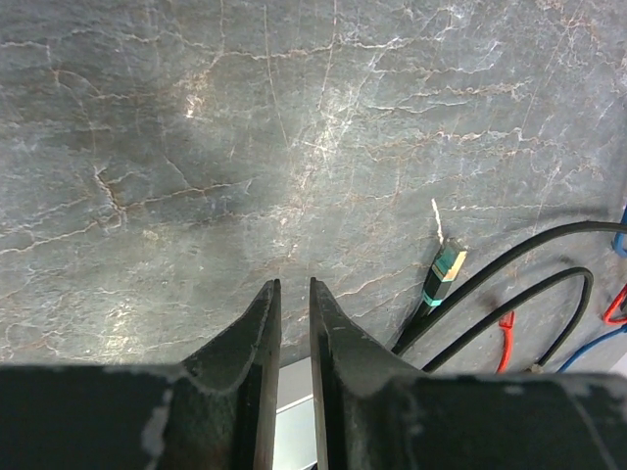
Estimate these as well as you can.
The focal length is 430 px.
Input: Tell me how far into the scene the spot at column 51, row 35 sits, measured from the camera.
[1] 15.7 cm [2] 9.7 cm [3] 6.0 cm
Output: 2
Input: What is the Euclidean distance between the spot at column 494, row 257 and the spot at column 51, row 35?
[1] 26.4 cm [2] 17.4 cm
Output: 1
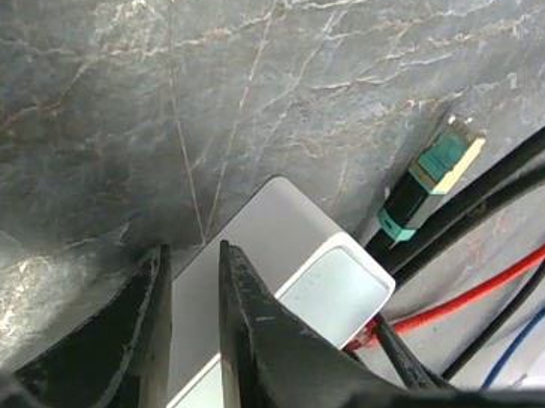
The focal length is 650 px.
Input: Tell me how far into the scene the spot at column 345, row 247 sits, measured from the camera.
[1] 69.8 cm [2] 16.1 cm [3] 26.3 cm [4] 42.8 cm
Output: 2
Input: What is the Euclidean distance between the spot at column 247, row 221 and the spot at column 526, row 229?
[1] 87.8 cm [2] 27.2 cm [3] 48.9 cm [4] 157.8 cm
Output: 2
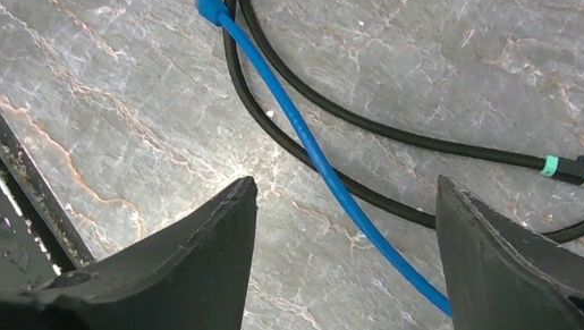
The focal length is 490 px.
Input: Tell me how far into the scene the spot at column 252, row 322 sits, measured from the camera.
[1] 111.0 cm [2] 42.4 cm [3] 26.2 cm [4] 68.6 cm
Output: 3
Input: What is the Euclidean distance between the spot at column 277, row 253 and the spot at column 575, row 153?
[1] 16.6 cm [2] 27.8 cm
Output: 1
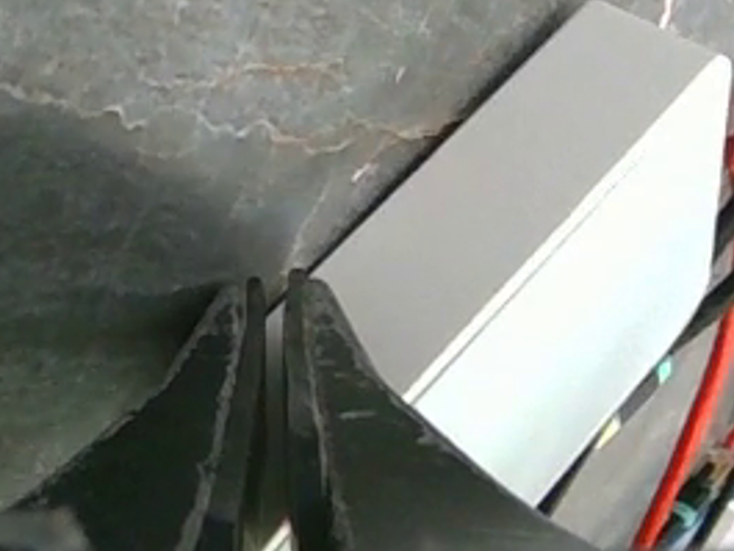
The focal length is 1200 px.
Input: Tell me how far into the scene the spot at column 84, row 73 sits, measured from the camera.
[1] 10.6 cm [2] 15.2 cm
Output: 1
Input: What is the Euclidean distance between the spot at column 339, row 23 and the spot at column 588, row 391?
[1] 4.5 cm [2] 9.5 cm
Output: 2
